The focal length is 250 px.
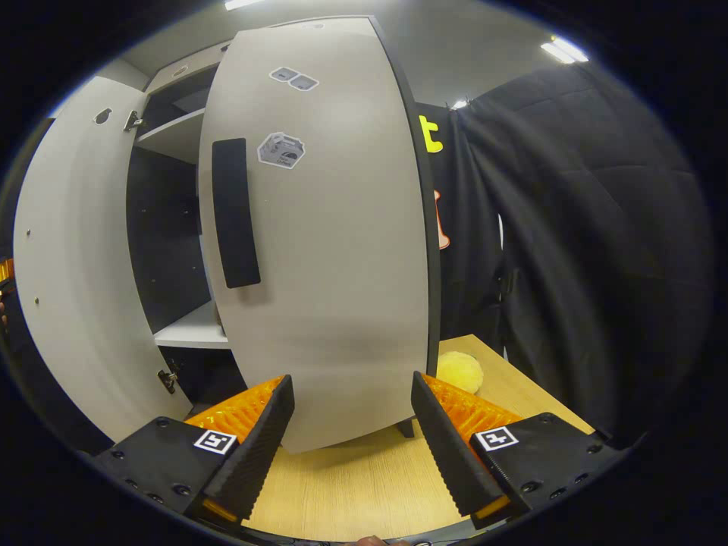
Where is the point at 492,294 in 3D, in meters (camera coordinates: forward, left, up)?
(1.007, -0.600, -0.110)

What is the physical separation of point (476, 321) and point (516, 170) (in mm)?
810

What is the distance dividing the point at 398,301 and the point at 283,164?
0.723 feet

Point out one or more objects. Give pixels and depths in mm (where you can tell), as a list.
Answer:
- pale wooden floor (357, 485)
- cabinet (167, 220): 406 mm
- black handle (234, 212): 181 mm
- yellow ball (459, 371): 511 mm
- white shelf (194, 330): 359 mm

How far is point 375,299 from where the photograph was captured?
0.916 feet

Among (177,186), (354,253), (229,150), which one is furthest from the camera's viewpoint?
(177,186)

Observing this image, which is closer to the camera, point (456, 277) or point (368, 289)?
point (368, 289)

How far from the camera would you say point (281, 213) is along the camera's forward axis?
224 millimetres

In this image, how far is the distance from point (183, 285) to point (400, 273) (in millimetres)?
506

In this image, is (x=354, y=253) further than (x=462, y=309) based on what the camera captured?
No

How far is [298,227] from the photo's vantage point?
233 millimetres

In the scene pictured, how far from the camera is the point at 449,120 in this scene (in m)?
1.077

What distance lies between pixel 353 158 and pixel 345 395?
0.336 m

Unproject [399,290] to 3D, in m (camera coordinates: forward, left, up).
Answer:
(0.289, -0.043, -0.023)

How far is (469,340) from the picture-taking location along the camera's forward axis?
0.837m

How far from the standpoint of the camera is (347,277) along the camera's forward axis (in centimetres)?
26.2

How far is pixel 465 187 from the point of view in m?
1.055

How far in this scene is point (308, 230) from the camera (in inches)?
9.34
